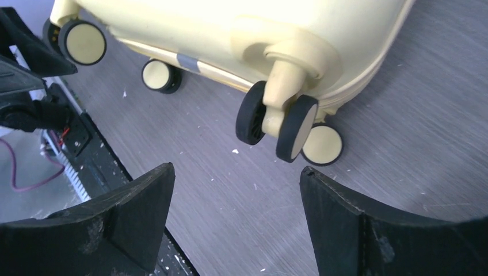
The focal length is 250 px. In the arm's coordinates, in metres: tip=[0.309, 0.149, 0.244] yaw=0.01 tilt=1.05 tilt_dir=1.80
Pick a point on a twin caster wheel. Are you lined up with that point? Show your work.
Twin caster wheel: at (320, 145)
Where the gripper would land if lowered straight down: (295, 173)
Gap right in the picture ≈ 0.040 m
Gap up in the picture ≈ 0.034 m
Picture right, in the arm's axes = (cos(yaw), sin(yaw)) = (cos(0.01), sin(0.01)) = (1.000, 0.010)
Picture up, in the arm's axes = (-sin(yaw), cos(yaw)) = (-0.010, 1.000)
Move = gap right × picture right + gap up × picture up = 0.040 × (1.000, 0.010) + 0.034 × (-0.010, 1.000) = (0.040, 0.034) m
Target = tip + move = (0.309, 0.149) + (0.040, 0.034) = (0.349, 0.183) m
Distance to move = √(0.040² + 0.034²) = 0.052 m
Lined up (within 0.02 m)? 0.052 ≥ 0.02, so no
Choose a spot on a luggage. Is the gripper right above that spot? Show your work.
Luggage: at (295, 52)
Where the gripper would land if lowered straight down: (295, 173)
Gap right in the picture ≈ 0.036 m
Gap up in the picture ≈ 0.076 m
Picture right, in the arm's axes = (cos(yaw), sin(yaw)) = (cos(0.01), sin(0.01)) = (1.000, 0.010)
Picture up, in the arm's axes = (-sin(yaw), cos(yaw)) = (-0.010, 1.000)
Move = gap right × picture right + gap up × picture up = 0.036 × (1.000, 0.010) + 0.076 × (-0.010, 1.000) = (0.035, 0.076) m
Target = tip + move = (0.309, 0.149) + (0.035, 0.076) = (0.344, 0.225) m
Distance to move = √(0.035² + 0.076²) = 0.084 m
Lined up (within 0.02 m)? 0.084 ≥ 0.02, so no
